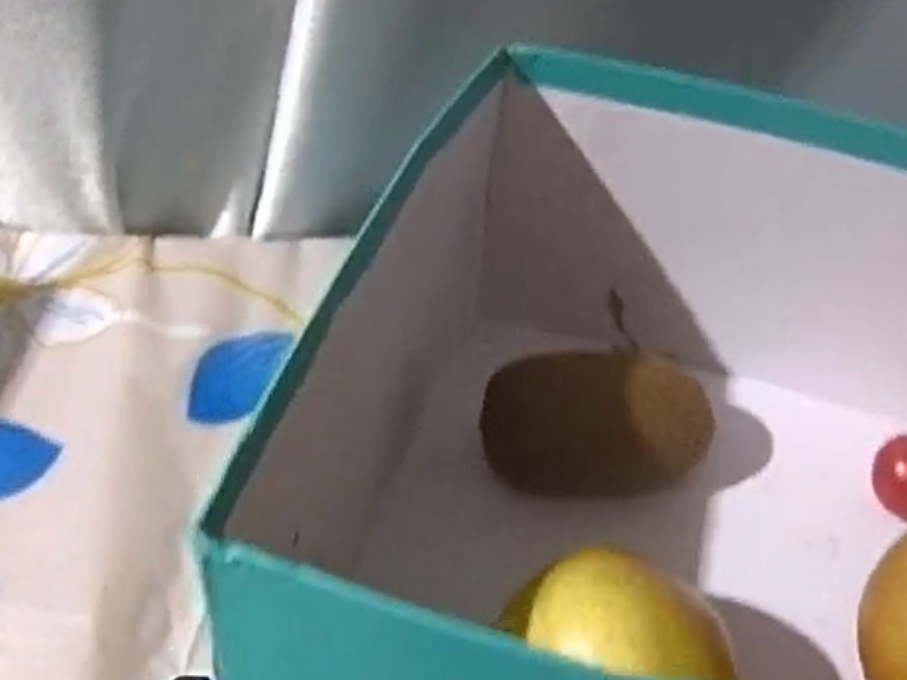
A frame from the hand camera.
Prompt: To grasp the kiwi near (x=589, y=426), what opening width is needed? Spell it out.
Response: Four centimetres

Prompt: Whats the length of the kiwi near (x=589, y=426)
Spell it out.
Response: Seven centimetres

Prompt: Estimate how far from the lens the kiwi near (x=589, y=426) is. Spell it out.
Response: Thirty-four centimetres

